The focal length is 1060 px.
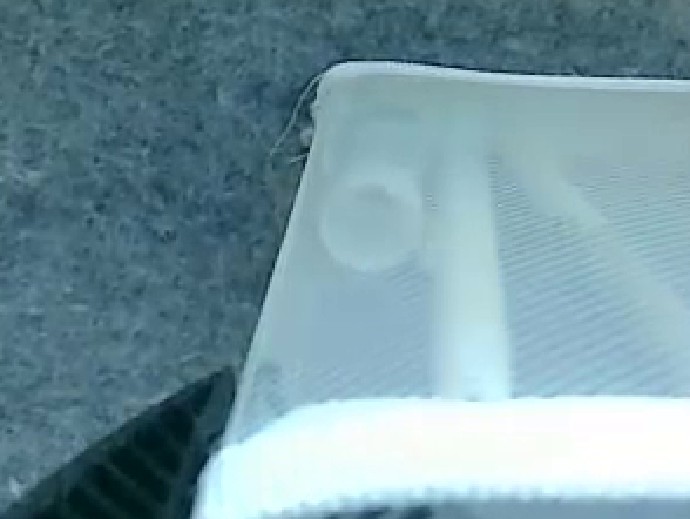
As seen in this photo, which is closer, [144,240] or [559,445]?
[559,445]

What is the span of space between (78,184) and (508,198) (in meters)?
0.106

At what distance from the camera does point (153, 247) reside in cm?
26.5

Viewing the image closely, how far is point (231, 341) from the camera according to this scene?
26.7 cm

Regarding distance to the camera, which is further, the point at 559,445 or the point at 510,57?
the point at 510,57

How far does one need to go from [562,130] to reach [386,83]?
4.4cm

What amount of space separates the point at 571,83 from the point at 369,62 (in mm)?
51

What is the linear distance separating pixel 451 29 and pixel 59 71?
10.0 centimetres

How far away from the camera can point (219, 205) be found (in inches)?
10.50

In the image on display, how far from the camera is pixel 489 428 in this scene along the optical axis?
3.73 inches

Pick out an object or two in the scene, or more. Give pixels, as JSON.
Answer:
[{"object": "pouch", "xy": [625, 275]}]

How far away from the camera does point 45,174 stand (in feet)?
0.859

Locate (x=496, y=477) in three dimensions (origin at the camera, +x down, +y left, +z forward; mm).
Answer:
(19, -13, 93)

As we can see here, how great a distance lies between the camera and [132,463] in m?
0.112

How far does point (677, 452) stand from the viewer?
0.299 feet

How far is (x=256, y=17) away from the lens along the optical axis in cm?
26.6

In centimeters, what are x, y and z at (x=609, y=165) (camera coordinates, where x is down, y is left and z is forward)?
(-2.2, -6.0, 24.7)
